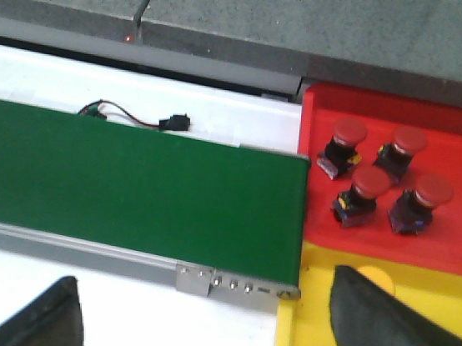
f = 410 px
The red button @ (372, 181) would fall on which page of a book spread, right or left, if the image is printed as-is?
right
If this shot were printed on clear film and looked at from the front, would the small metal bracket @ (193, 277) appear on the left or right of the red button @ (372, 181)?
left
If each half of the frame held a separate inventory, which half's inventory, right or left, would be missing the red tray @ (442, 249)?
left
